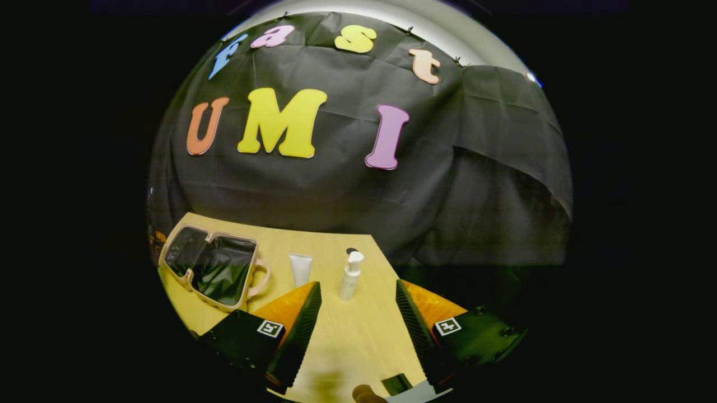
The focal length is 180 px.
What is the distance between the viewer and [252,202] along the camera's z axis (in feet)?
2.300

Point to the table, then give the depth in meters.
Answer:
(358, 341), 0.387 meters

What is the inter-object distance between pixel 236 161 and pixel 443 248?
3.739ft

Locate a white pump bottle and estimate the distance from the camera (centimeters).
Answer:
(350, 274), 45.1 centimeters

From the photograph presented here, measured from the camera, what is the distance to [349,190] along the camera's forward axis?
78.7 centimetres

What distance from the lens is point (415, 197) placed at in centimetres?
91.0

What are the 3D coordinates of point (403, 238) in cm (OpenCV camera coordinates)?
(27.3, 12.4, 101.5)

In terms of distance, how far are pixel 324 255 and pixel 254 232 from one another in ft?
1.098

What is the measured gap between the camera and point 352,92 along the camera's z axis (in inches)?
23.18

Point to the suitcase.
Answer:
(210, 266)

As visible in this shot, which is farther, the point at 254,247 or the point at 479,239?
the point at 479,239

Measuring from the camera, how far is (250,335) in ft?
0.198

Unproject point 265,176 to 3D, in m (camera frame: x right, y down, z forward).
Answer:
(-0.359, -0.194, 0.659)

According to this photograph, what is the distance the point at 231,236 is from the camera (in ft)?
1.620

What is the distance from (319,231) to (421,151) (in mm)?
657

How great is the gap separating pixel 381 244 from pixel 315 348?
731 mm

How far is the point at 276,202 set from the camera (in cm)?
73.0

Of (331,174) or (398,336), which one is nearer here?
(398,336)

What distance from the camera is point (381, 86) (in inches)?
23.65

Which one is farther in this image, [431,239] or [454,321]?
[431,239]

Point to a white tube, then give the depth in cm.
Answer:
(301, 270), 43.5 cm
